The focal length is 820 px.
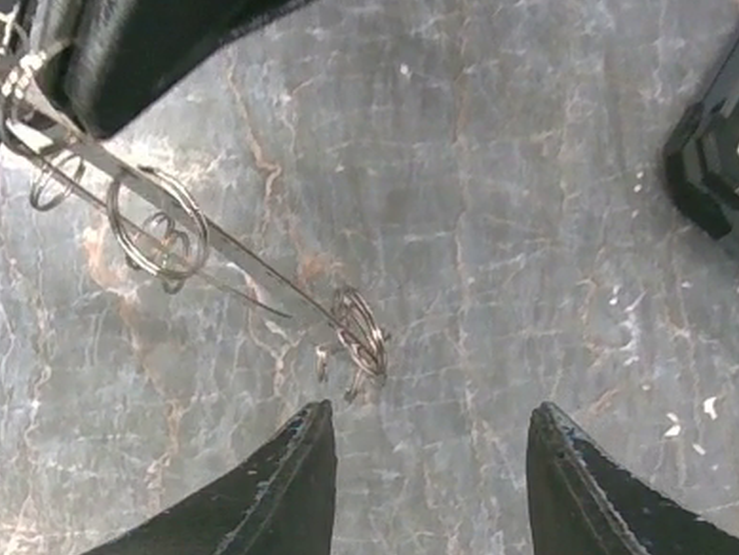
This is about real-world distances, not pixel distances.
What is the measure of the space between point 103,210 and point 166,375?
0.074 m

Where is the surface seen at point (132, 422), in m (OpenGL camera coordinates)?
(-0.098, -0.061, -0.348)

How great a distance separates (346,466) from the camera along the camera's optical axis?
363mm

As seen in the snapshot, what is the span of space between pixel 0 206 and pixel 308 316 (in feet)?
0.437

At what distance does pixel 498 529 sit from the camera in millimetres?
372

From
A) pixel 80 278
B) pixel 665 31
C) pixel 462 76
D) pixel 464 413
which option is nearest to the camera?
pixel 80 278

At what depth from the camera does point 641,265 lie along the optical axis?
40.7 centimetres

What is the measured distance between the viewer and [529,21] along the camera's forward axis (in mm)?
413

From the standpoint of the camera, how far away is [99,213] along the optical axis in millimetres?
358

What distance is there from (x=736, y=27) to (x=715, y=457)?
0.761ft

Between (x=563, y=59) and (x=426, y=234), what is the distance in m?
0.118

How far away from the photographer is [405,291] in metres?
0.380

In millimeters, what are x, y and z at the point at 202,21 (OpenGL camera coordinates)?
(-29, 45, -150)

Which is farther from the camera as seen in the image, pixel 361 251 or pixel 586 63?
pixel 586 63

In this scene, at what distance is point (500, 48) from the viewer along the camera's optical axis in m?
0.408

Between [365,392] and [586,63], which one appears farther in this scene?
[586,63]

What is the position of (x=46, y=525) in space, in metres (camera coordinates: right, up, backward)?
(-0.129, -0.100, -0.336)

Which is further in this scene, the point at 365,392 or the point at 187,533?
the point at 365,392

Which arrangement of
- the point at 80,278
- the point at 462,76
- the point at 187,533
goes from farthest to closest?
the point at 462,76 → the point at 80,278 → the point at 187,533

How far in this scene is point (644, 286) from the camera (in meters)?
0.405

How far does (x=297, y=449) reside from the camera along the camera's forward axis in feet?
0.385

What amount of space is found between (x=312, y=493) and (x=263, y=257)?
0.260 metres

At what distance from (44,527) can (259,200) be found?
16.2 cm
